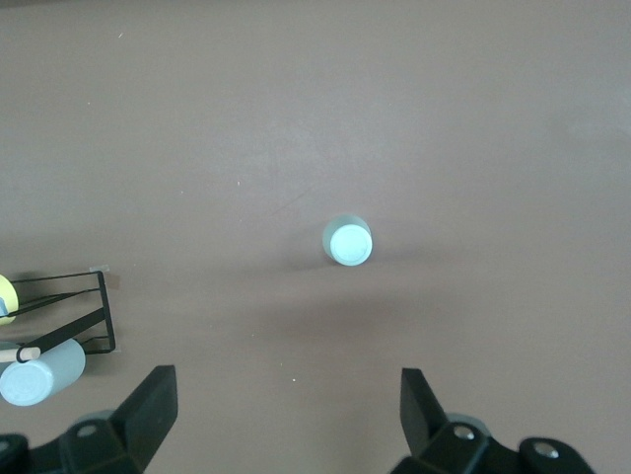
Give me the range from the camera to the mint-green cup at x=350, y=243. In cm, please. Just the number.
50.4
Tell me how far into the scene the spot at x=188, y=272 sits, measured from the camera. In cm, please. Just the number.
60.0
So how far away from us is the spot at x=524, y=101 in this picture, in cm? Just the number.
57.0
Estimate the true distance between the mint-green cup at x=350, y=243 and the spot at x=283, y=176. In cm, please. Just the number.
16.0
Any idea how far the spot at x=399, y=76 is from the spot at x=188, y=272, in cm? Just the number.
44.0
